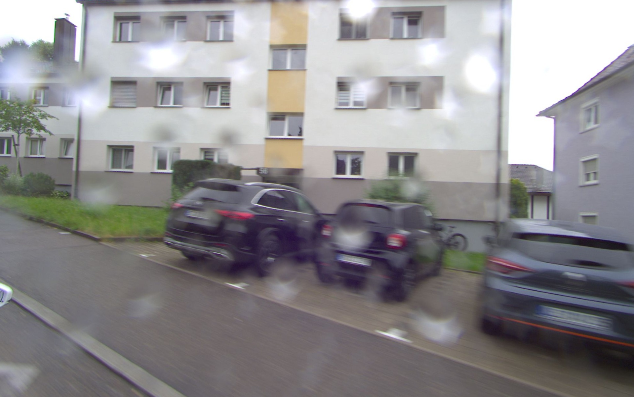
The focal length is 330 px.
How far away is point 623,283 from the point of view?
10.1 feet

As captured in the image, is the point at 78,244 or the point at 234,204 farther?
the point at 78,244

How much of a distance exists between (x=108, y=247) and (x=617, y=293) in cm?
786

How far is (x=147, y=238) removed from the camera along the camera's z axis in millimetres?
7706

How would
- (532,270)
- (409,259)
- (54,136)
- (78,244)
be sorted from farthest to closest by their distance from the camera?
1. (54,136)
2. (78,244)
3. (409,259)
4. (532,270)

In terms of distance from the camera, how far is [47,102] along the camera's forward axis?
2031cm

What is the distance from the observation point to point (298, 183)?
13.7 m

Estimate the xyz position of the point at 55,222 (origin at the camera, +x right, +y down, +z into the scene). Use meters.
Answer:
(-6.31, 0.57, 7.88)

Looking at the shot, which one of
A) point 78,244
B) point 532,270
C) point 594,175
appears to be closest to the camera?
point 532,270

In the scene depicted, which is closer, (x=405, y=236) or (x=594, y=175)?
(x=405, y=236)

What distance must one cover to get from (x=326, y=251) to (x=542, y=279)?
2900 millimetres

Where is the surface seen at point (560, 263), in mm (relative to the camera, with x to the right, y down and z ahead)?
(2510, 643, 3335)

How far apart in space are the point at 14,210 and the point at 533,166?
148 feet

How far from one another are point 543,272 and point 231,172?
994cm

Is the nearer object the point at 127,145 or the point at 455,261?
the point at 455,261

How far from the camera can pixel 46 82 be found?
18441 millimetres

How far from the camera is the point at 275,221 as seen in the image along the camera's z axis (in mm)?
5750

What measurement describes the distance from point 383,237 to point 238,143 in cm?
1014

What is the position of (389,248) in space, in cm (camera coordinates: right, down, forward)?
(111, 74, 500)

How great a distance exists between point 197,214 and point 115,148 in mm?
11697

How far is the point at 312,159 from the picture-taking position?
1339 cm

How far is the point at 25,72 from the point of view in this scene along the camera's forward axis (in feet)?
63.6

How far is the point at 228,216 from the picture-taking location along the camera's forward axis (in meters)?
5.32
